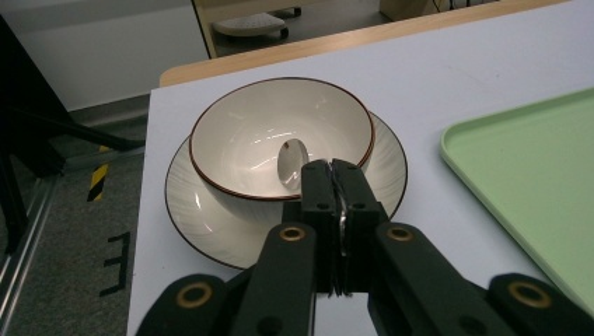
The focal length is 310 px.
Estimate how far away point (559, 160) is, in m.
0.248
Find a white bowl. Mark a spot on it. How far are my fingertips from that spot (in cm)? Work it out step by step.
Where the fingertips would meet: pixel (323, 188), depth: about 11.4 cm
White bowl: pixel (278, 109), depth: about 23.4 cm
Forward = object depth - fingertip depth = 23.4 - 11.4 = 12.0 cm
Right of the fingertips: about -2.4 cm
Down from the fingertips: about -5.2 cm
Distance = sqrt(forward^2 + right^2 + down^2) = sqrt(12.0^2 + (-2.4)^2 + (-5.2)^2) = 13.3 cm
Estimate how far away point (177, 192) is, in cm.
22.5
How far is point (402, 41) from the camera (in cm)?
41.6
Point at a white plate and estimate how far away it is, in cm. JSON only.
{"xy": [226, 237], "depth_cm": 20.8}
